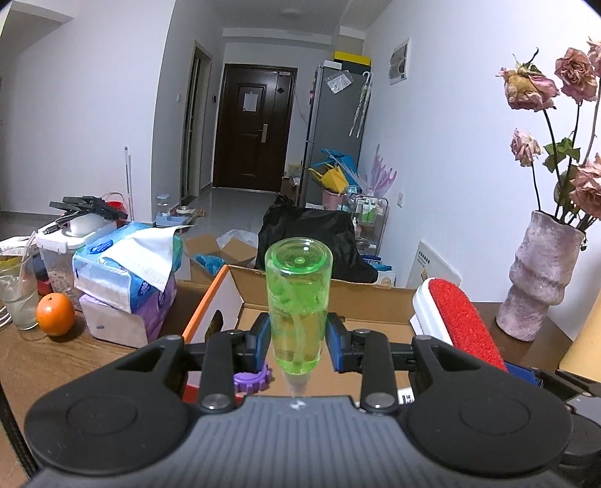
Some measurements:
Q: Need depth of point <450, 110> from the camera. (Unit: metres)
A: 1.109 metres
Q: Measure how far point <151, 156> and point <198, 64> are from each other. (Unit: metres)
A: 1.720 metres
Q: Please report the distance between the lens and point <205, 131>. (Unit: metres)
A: 3.595 metres
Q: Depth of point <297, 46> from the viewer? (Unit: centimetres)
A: 353.3 centimetres
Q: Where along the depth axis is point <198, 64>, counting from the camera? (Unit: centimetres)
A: 287.3 centimetres
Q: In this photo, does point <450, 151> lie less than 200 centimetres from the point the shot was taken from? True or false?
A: true
